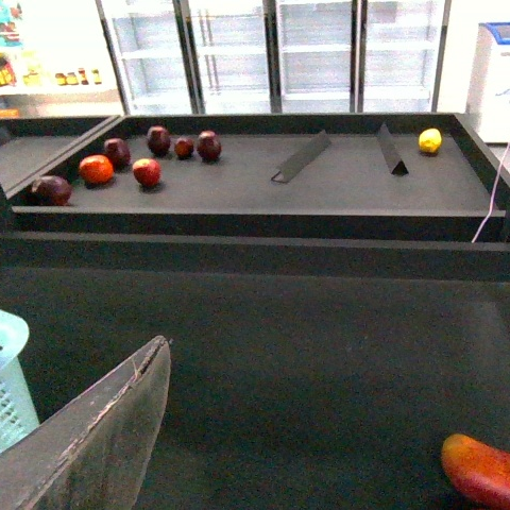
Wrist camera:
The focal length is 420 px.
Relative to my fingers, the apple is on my right.
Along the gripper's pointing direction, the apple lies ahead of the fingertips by 19.5 centimetres.
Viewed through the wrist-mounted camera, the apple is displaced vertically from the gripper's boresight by 34.4 centimetres down.
